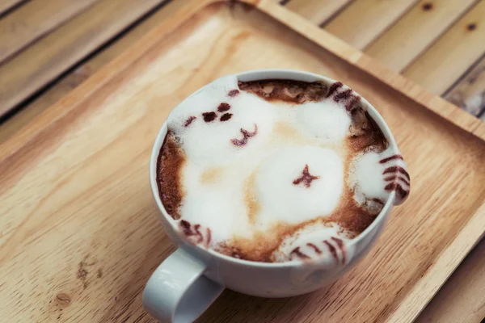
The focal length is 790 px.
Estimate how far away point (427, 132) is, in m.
0.370
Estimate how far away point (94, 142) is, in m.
0.373
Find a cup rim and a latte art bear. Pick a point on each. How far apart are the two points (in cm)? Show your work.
Cup rim: at (272, 76), depth: about 33.9 cm
Latte art bear: at (276, 170), depth: about 31.0 cm
Offset in the image plane: about 4.0 cm
Depth offset = 33.9 - 31.0 = 2.9 cm
Total distance = sqrt(offset in the image plane^2 + depth offset^2) = sqrt(4.0^2 + 2.9^2) = 4.9 cm
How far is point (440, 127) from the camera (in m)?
0.370
